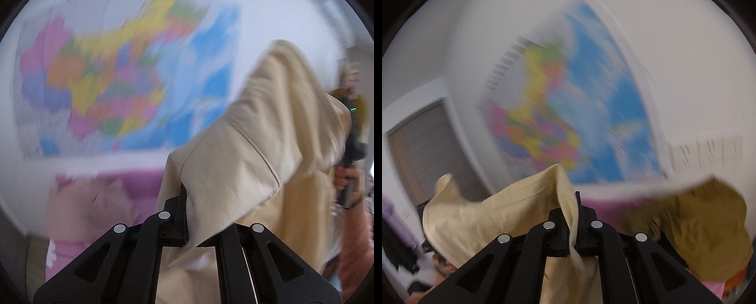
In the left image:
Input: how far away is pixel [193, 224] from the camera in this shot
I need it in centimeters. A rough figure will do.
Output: 7 centimeters
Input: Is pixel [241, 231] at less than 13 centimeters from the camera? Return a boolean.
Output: true
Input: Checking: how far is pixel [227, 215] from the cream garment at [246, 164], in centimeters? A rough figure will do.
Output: 3 centimeters
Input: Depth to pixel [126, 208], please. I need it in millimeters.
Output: 393 millimeters
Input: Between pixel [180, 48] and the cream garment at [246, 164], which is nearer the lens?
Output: the cream garment at [246, 164]
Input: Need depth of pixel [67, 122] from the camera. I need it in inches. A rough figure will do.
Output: 14 inches
